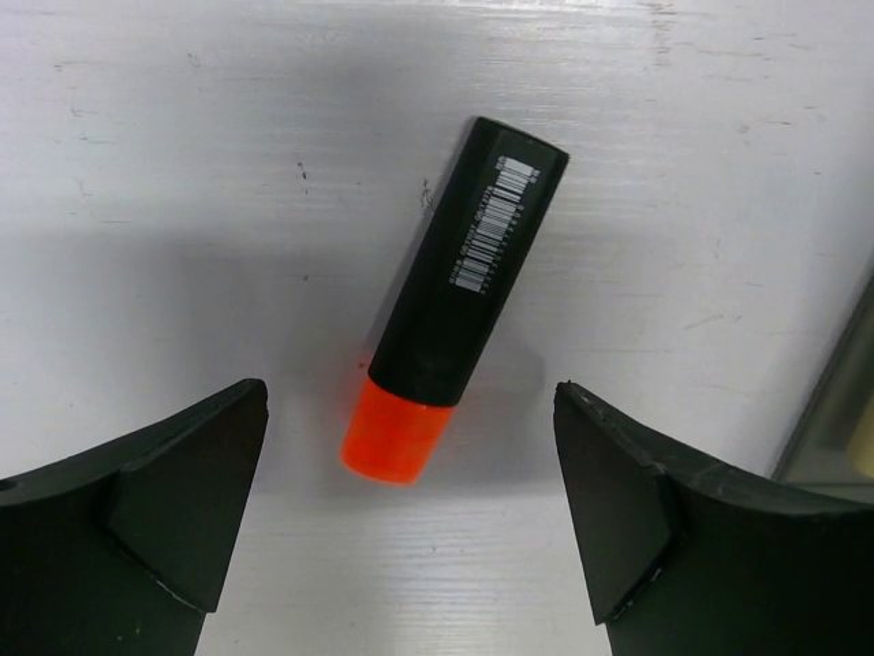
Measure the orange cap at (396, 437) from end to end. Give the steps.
True size ~ 2.5 cm
Edges: (351, 421), (432, 450)
Size in the image = sqrt((432 - 351)**2 + (450 - 421)**2) = 86 px
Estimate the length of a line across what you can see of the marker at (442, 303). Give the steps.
True size ~ 2.6 cm
Edges: (403, 286), (493, 326)
Size in the image = sqrt((493 - 403)**2 + (326 - 286)**2) = 98 px
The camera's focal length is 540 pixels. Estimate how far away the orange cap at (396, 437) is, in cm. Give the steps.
Depth = focal length * true size / size in the image = 540 * 2.5 / 86 = 15.7 cm
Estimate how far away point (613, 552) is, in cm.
10.1
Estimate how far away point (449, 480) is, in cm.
18.5
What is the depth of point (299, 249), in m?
0.140
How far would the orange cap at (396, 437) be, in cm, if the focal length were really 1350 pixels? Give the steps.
Depth = focal length * true size / size in the image = 1350 * 2.5 / 86 = 39.2 cm
